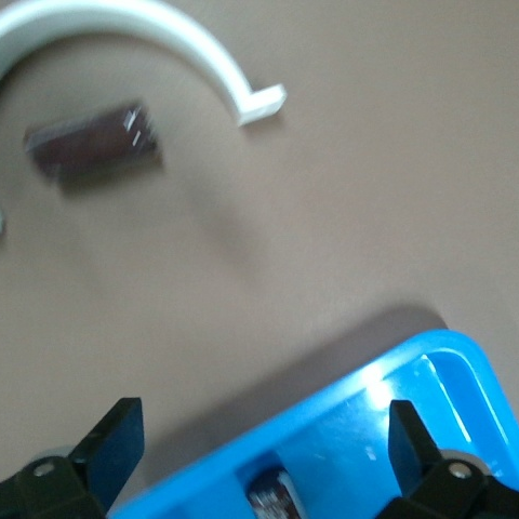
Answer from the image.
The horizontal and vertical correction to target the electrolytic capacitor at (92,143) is 3.7 inches to the left and 4.7 inches up.
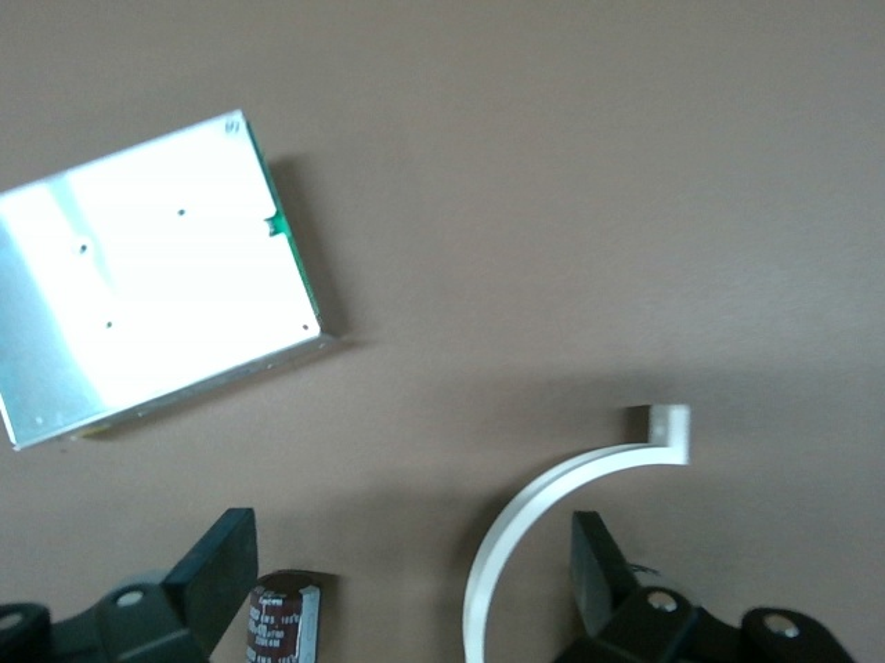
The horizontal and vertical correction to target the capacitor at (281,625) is 2.2 inches to the left and 2.3 inches down.
